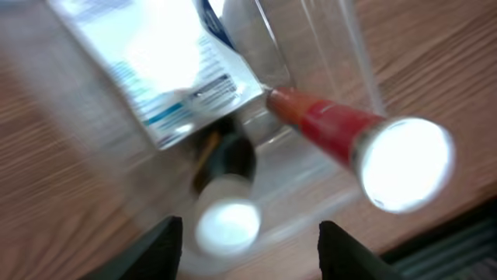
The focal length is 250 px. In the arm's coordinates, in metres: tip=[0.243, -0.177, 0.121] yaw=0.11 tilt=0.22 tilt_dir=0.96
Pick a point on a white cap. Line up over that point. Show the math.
White cap: pixel (227, 210)
Going straight down, the gripper lands at: (241, 208)
Error right in the image ≈ -0.006 m
Error up in the image ≈ 0.000 m
Image right, in the arm's axes = (cos(yaw), sin(yaw)) = (cos(0.11), sin(0.11)) = (0.994, 0.110)
Image up, in the arm's axes = (-sin(yaw), cos(yaw)) = (-0.110, 0.994)
Move = error right · image right + error up · image up = -0.006 · (0.994, 0.110) + 0.000 · (-0.110, 0.994) = (-0.006, -0.001) m
New position = tip + move = (0.243, -0.177) + (-0.006, -0.001) = (0.237, -0.178) m
Length of the move = √((-0.006)² + (-0.001)²) = 0.006 m
Lined up already (within 0.02 m)? 0.006 < 0.02, so yes
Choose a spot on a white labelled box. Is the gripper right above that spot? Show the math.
White labelled box: pixel (167, 65)
Going straight down, the gripper lands at: (241, 208)
Error right in the image ≈ -0.038 m
Error up in the image ≈ 0.059 m
Image right, in the arm's axes = (cos(yaw), sin(yaw)) = (cos(0.11), sin(0.11)) = (0.994, 0.110)
Image up, in the arm's axes = (-sin(yaw), cos(yaw)) = (-0.110, 0.994)
Move = error right · image right + error up · image up = -0.038 · (0.994, 0.110) + 0.059 · (-0.110, 0.994) = (-0.044, 0.054) m
New position = tip + move = (0.243, -0.177) + (-0.044, 0.054) = (0.199, -0.123) m
Length of the move = √((-0.044)² + 0.054²) = 0.070 m
Lined up (within 0.02 m)? 0.070 ≥ 0.02, so no
